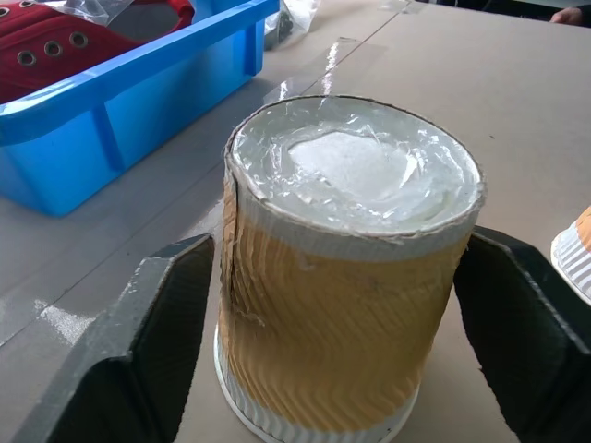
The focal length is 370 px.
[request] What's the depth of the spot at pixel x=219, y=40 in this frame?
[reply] Around 22.7 cm.
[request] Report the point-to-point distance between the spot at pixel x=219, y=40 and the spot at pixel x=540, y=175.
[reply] My estimate is 21.6 cm.
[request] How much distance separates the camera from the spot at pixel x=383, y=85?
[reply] I'd estimate 31.6 cm.
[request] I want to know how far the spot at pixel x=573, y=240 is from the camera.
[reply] 16.1 cm, roughly.
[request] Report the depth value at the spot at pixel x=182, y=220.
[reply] Somewhere near 17.5 cm.
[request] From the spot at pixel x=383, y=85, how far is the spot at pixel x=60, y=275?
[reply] It's about 28.0 cm.
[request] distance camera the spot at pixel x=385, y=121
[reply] Approximately 9.3 cm.
